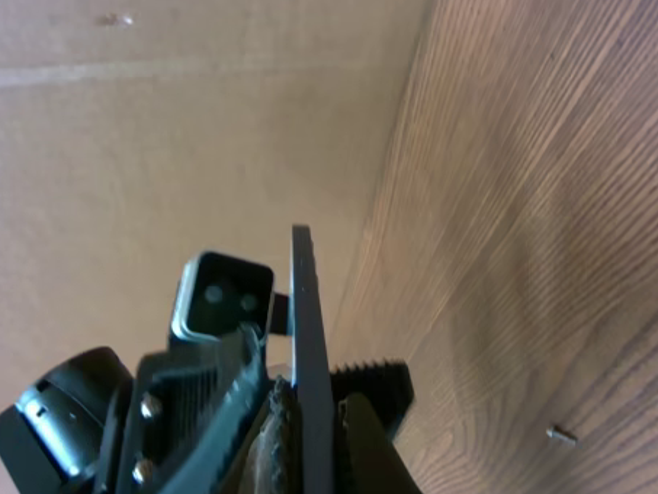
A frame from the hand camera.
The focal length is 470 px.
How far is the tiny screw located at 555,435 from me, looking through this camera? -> Roughly 31.9 cm from the viewpoint.
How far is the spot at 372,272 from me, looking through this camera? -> Roughly 59.7 cm from the viewpoint.
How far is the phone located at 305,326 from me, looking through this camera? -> Roughly 11.4 cm from the viewpoint.
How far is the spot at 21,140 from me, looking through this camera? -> Roughly 36.5 cm from the viewpoint.
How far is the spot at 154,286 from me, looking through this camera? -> Roughly 57.9 cm from the viewpoint.
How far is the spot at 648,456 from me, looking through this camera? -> Roughly 25.4 cm from the viewpoint.
